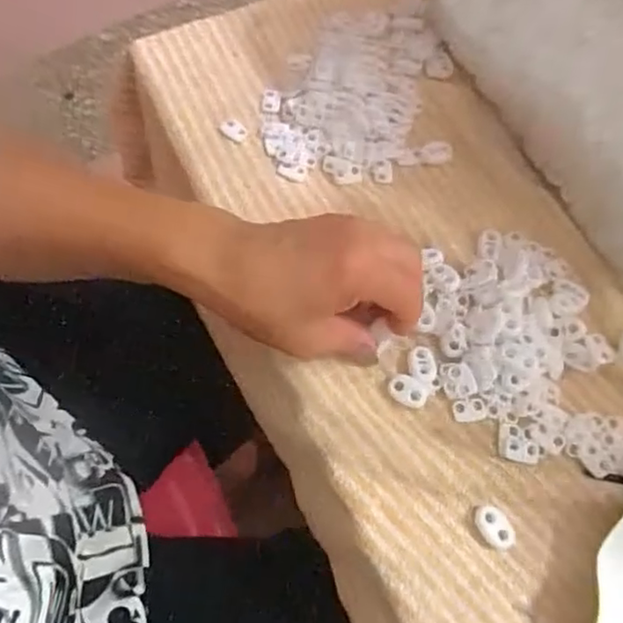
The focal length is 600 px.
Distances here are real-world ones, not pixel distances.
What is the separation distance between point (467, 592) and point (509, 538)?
34 millimetres

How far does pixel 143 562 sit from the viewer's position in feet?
1.091

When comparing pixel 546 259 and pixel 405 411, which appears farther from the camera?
pixel 546 259

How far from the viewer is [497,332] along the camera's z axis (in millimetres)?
337

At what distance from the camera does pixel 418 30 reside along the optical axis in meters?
0.442

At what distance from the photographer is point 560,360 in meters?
0.341

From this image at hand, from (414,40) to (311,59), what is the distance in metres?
0.078

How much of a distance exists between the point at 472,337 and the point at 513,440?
0.197 ft

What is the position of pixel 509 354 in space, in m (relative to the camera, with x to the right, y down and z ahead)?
(0.108, 0.023, 0.330)

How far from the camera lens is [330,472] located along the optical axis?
32.4 cm

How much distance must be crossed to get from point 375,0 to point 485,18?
9.4cm

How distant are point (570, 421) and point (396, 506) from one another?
0.357 feet

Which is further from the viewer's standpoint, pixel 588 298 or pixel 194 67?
pixel 194 67

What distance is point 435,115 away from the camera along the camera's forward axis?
0.414 meters

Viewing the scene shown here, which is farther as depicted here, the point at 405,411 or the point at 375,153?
the point at 375,153

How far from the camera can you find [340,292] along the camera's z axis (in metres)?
0.282

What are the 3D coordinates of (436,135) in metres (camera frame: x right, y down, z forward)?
(0.084, -0.118, 0.406)

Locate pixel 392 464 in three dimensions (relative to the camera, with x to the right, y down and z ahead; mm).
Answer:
(43, 81, 319)

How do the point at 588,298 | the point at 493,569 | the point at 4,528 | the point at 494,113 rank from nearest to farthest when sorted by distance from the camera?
the point at 4,528
the point at 493,569
the point at 588,298
the point at 494,113

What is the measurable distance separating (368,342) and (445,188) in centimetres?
13.0

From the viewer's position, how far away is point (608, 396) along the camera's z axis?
1.129 feet

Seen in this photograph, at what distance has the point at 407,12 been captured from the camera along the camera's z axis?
447 mm

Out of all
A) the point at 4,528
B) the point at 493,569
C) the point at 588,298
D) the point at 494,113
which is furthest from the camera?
the point at 494,113
